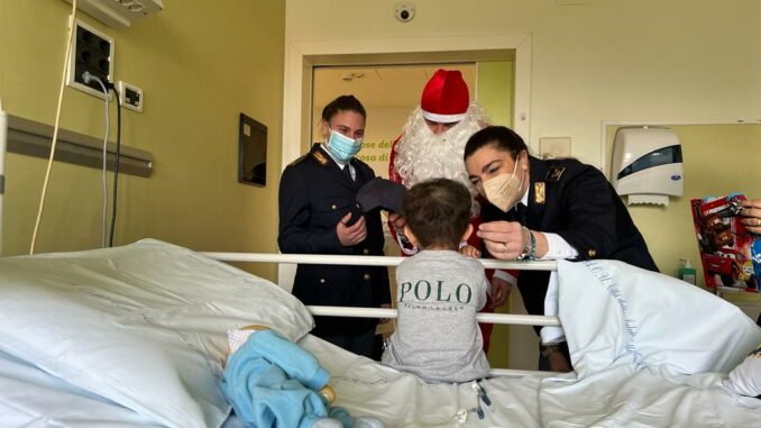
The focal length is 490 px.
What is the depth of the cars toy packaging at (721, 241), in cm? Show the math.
Opposite edges: (734, 193), (747, 290)
Physical size ≈ 26.7 cm
Size in pixels = sqrt((747 - 734)^2 + (290 - 193)^2) = 98 px
Depth = focal length * physical size / size in pixels = 490 * 26.7 / 98 = 133.5 cm
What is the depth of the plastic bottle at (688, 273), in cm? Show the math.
Opposite edges: (688, 258), (688, 282)
Physical size ≈ 12.5 cm
Size in pixels = 282 - 258 = 24 px
Depth = focal length * physical size / size in pixels = 490 * 12.5 / 24 = 255.2 cm
